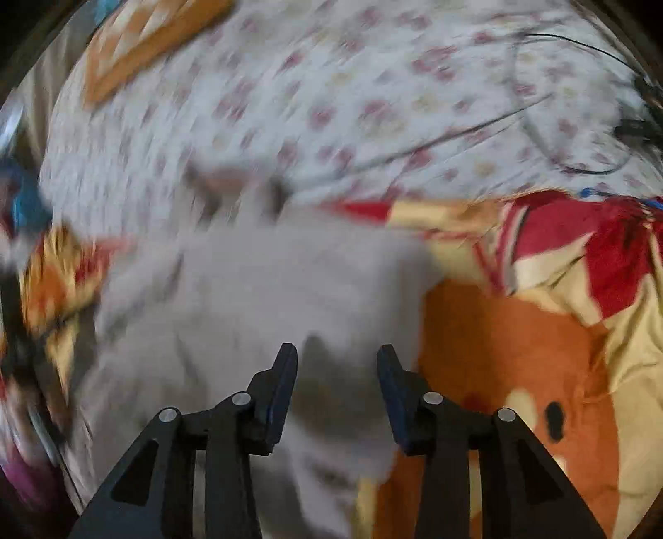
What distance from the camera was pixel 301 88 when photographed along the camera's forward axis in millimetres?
240

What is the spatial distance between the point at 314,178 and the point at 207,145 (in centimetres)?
16.1

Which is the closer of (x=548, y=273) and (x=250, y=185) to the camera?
(x=548, y=273)

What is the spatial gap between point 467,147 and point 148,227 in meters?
0.507

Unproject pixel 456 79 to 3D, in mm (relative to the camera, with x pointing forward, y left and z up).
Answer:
(200, -140, 236)

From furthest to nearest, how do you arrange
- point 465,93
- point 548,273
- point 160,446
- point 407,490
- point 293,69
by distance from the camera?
1. point 293,69
2. point 465,93
3. point 548,273
4. point 407,490
5. point 160,446

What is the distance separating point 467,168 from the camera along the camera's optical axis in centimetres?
25.0

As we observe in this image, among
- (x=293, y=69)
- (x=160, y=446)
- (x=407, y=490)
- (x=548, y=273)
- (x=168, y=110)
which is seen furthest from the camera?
(x=168, y=110)

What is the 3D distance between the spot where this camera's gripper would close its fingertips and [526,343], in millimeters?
162

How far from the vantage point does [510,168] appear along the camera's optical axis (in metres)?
0.235

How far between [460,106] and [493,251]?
0.170 m

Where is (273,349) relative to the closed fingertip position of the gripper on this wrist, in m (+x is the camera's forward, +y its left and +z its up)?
(0.029, 0.042, -0.006)

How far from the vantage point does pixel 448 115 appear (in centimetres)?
22.1

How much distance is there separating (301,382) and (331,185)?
229mm

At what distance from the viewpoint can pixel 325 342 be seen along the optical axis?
15.4 cm

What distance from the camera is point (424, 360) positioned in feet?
0.560

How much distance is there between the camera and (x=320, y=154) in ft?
0.876

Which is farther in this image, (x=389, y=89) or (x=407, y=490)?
(x=389, y=89)

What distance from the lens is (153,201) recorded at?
12.98 inches

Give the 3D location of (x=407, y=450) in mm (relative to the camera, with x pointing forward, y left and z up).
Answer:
(65, -22, -52)

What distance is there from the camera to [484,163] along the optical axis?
241mm

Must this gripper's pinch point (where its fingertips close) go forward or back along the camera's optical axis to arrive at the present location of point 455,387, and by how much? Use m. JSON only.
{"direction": "forward", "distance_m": 0.026}

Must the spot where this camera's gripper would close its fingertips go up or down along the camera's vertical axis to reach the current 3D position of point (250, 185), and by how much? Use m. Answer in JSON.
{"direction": "up", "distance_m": 0.143}

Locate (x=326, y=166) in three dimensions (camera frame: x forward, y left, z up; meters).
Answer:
(0.273, 0.011, 0.135)

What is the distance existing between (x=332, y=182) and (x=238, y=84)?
20.0 cm

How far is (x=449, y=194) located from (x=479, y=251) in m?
0.092

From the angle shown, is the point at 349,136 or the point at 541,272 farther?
the point at 349,136
